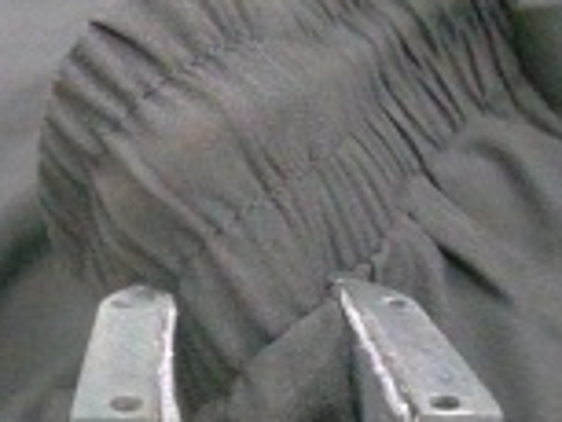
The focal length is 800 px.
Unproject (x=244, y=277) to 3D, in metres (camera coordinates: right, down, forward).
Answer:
(-0.006, 0.010, 0.124)

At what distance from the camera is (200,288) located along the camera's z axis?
0.120 m

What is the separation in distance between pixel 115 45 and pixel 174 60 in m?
0.012

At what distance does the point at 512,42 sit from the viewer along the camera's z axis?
192mm

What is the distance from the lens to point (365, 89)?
0.174 metres

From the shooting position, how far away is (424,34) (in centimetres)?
18.5

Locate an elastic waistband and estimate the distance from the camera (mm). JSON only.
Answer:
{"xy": [317, 93], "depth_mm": 166}

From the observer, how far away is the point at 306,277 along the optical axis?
5.30 inches

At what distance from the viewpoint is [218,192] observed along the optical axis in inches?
5.40

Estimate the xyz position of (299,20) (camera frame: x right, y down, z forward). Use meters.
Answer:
(0.003, -0.040, 0.176)

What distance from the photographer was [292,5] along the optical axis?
0.176 metres

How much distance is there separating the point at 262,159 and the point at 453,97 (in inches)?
2.30

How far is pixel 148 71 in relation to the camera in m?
0.154
